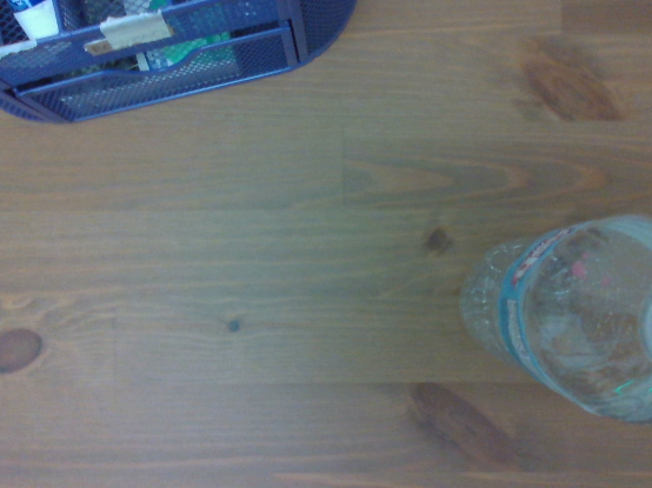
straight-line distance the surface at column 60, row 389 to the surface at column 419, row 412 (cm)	18.1
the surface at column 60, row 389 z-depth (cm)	36.4
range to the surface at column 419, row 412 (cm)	36.2
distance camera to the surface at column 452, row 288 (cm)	36.4
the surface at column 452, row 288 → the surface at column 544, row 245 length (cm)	12.2
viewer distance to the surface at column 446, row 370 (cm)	36.3
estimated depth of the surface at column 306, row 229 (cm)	36.5
